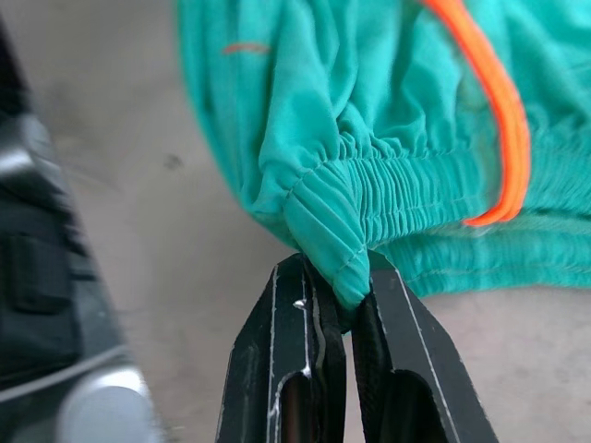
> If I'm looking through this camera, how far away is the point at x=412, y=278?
0.120 m
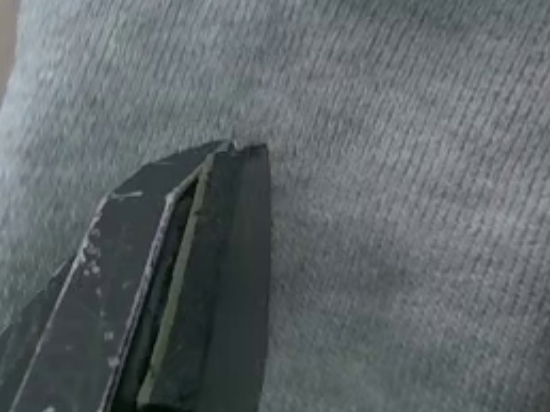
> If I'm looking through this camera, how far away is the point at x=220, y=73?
0.106 m
